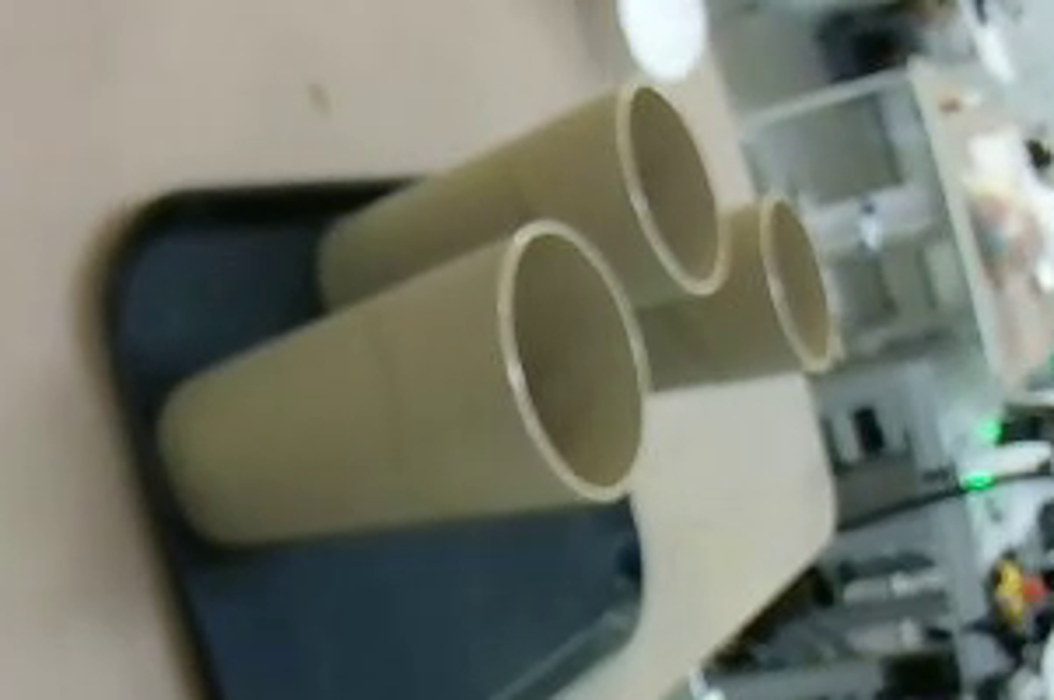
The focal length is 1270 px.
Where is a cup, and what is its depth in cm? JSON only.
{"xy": [470, 390], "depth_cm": 35.6}
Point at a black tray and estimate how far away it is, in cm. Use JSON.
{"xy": [362, 659], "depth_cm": 51.8}
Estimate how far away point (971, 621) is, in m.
2.117
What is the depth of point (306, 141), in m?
0.554
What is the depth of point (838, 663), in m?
2.474
